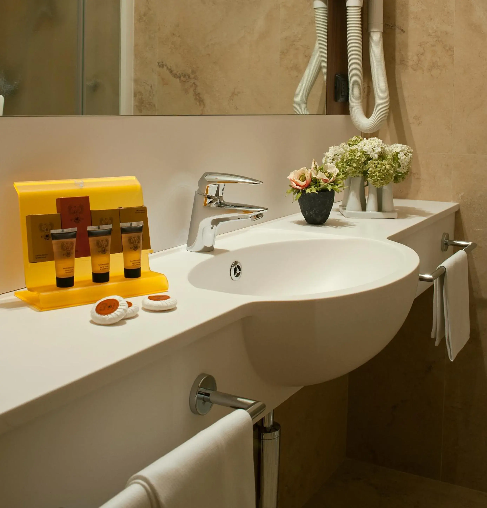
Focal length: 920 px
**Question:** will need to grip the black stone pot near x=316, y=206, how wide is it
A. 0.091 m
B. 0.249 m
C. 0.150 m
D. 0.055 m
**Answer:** A

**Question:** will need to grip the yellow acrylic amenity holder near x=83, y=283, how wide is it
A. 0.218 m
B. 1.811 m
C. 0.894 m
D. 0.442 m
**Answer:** A

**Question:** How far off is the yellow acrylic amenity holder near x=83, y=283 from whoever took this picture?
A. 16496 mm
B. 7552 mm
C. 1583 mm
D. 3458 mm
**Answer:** C

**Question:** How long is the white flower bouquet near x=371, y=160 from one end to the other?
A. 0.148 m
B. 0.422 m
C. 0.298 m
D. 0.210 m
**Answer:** D

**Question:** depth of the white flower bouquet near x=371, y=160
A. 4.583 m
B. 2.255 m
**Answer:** B

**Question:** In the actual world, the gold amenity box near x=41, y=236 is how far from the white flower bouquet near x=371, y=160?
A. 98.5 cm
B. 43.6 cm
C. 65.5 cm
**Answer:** A

